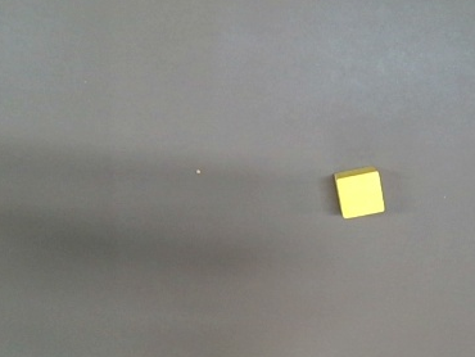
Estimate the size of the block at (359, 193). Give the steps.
Actual span ≈ 5.2 cm
Edges: (355, 170), (364, 214)
Apparent span = sqrt((364 - 355)^2 + (214 - 170)^2) = 45 px
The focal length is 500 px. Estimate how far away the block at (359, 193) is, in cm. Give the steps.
Depth = focal length * actual span / apparent span = 500 * 5.2 / 45 = 57.8 cm
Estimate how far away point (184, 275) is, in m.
0.655
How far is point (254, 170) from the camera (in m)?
0.623
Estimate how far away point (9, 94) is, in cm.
60.2
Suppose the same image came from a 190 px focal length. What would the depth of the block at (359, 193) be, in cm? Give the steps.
Depth = focal length * actual span / apparent span = 190 * 5.2 / 45 = 22.0 cm
